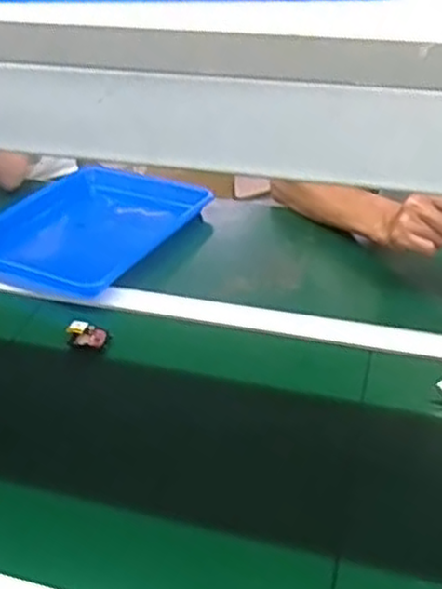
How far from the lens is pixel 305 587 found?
54.6 cm

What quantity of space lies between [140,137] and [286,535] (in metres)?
0.486

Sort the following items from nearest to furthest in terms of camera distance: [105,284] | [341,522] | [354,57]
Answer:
[354,57] < [341,522] < [105,284]

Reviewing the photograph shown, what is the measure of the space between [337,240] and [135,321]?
329mm

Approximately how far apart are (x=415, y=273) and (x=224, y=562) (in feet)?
1.655

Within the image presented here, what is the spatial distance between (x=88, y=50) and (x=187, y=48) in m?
0.043

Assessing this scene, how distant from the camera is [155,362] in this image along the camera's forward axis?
2.558 feet

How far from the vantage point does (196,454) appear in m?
0.714

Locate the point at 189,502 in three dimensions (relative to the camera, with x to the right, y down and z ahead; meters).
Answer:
(-0.033, 0.216, 0.700)

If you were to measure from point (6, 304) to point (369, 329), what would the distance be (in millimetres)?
719

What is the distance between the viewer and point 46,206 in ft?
3.447

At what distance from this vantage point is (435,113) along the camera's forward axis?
279mm

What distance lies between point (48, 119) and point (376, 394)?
509 mm

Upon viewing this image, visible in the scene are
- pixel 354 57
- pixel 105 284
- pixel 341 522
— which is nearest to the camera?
pixel 354 57

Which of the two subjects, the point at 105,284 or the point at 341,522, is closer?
the point at 341,522

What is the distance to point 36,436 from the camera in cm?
74.5

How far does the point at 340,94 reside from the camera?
0.285 metres

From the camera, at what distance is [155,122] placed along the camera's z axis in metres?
0.310

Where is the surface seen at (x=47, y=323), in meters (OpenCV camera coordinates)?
(-0.204, 0.037, 0.818)

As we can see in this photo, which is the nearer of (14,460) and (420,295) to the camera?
(14,460)

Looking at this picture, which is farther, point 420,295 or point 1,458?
point 420,295

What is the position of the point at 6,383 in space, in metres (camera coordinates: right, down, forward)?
(-0.244, 0.103, 0.776)

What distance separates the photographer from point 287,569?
0.558 meters
